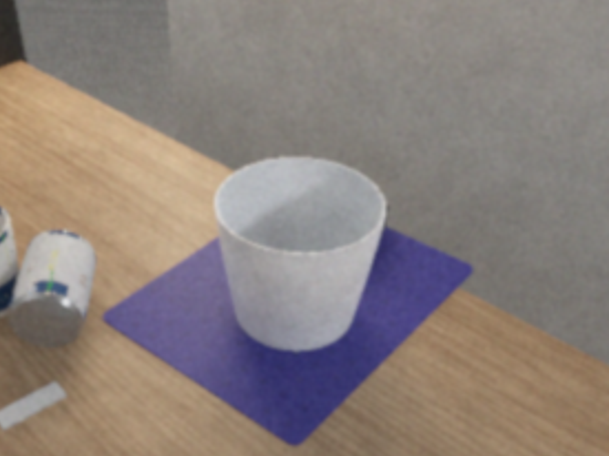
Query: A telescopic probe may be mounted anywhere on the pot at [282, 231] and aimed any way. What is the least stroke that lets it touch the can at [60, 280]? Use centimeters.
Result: ~14 cm
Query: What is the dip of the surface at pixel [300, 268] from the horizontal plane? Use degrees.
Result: ~84 deg
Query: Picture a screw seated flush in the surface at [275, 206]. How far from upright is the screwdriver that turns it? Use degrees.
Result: ~82 deg
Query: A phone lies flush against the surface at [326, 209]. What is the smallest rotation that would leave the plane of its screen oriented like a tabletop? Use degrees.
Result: ~82 deg
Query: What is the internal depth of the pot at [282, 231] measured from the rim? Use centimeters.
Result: ~14 cm
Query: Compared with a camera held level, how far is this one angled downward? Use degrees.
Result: ~36 deg
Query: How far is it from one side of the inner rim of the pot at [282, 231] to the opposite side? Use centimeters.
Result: ~16 cm
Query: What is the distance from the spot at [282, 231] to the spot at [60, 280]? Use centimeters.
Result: ~24 cm
